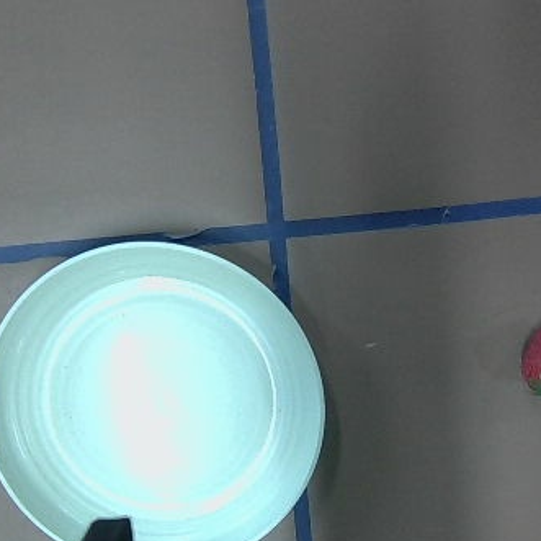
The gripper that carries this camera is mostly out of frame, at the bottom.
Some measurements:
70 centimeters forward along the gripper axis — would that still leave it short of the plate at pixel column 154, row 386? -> nope
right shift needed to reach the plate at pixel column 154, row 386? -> nope
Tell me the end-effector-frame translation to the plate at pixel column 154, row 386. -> left: 11.0 centimeters, down: 4.5 centimeters and forward: 29.5 centimeters
